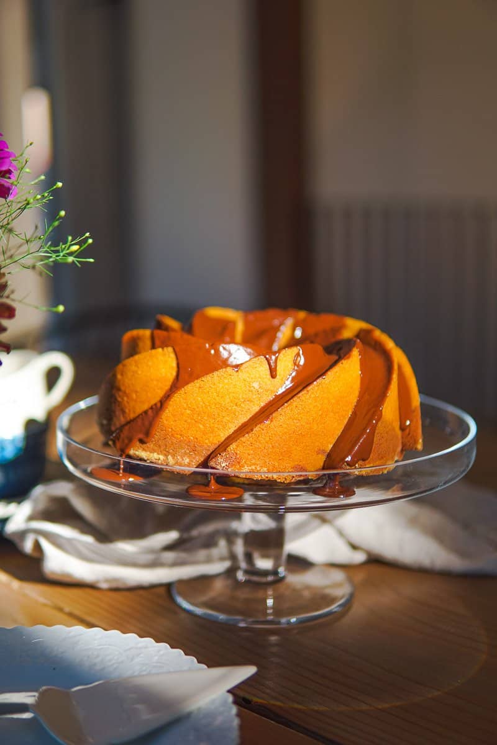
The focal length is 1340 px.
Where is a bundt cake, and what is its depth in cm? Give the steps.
Position in the image: (261, 394)
Endpoints: (100, 392), (417, 396)
Span in pixels = sqrt((417 - 100)^2 + (396 - 392)^2) = 317 px
Physical span ≈ 23.0 cm
Depth = focal length * physical span / span in pixels = 1340 * 23.0 / 317 = 97.2 cm
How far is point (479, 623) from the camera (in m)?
0.988
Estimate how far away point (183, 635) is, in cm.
97.0
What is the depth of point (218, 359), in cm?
97.5
